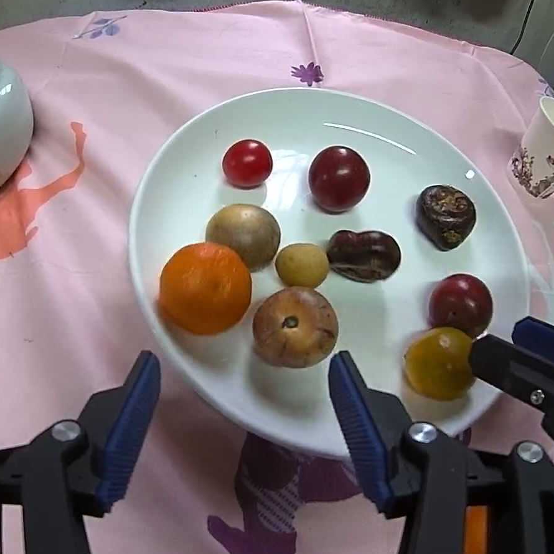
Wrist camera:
Up or down in the image: which way must the small orange seen at (206, 284) move to reach the white plate seen at (282, 405)? down
So the gripper opens to 0.08 metres. Is the small orange seen at (206, 284) too wide for it? True or false? False
